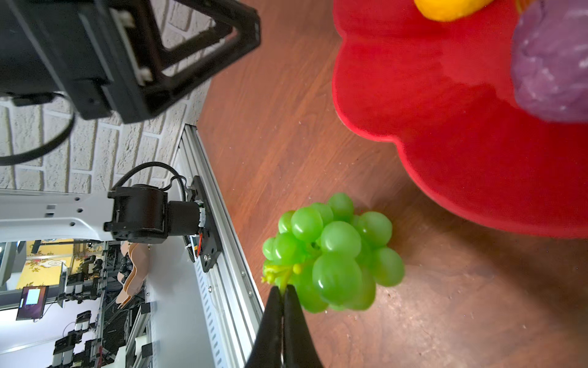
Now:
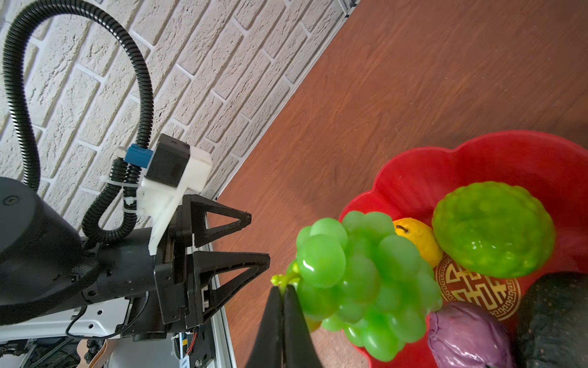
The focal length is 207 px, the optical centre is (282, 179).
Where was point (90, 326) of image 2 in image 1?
[75, 228]
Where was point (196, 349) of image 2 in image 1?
[204, 247]
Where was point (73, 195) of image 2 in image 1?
[42, 121]
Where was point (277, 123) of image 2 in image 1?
out of view
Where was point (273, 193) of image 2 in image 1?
[256, 59]
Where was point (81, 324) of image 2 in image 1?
[61, 225]
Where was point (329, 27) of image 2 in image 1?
out of view
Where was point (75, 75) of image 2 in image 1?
out of view
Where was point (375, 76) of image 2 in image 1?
out of view
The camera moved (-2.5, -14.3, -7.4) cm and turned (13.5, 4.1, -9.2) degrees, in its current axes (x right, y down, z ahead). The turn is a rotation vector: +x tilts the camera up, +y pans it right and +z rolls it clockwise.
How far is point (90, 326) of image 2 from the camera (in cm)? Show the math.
Same point in image 1: (75, 228)
Lens distortion: small, but non-square pixels can throw off triangulation
Estimated depth ≈ 33.9 cm
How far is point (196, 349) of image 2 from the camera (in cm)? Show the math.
Same point in image 1: (204, 247)
Lens distortion: small, but non-square pixels can throw off triangulation
Estimated depth ≈ 42.4 cm
